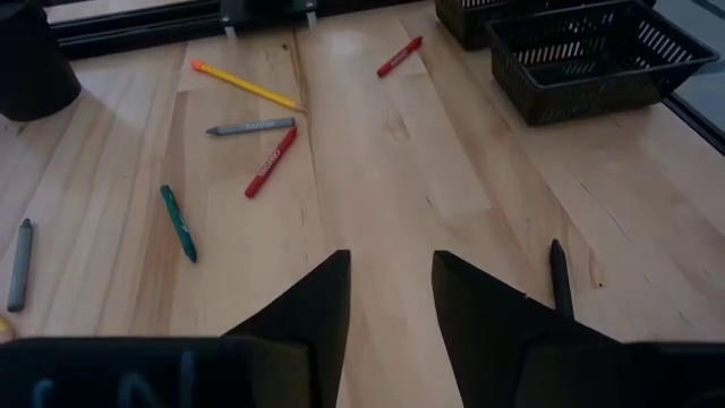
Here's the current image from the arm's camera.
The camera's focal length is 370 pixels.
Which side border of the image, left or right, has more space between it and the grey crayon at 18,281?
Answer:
right
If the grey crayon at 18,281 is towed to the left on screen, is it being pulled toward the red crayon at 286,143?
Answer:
no
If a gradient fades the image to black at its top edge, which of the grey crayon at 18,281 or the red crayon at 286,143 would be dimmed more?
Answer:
the red crayon
